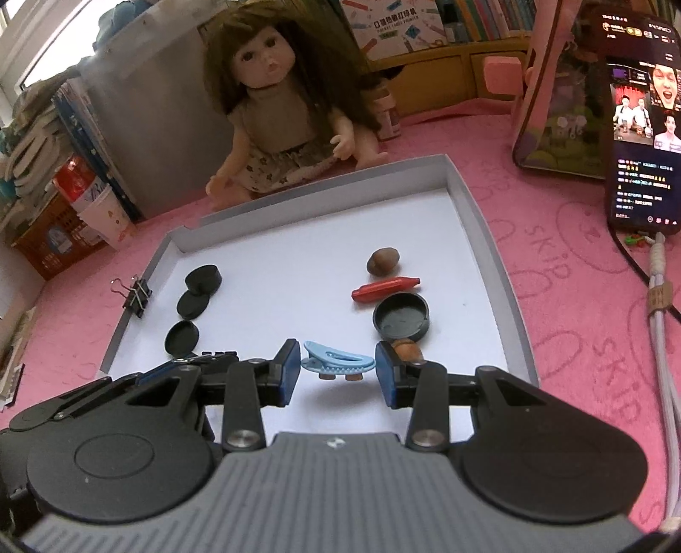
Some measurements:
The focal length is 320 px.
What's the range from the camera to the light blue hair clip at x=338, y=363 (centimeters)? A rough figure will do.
14 cm
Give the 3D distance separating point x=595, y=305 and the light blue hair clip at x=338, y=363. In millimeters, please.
163 mm
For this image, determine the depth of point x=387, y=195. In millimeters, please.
274 mm
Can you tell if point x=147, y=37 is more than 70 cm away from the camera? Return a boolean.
false
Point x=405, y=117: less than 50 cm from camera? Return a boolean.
true
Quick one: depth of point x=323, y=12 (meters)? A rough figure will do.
0.28 m
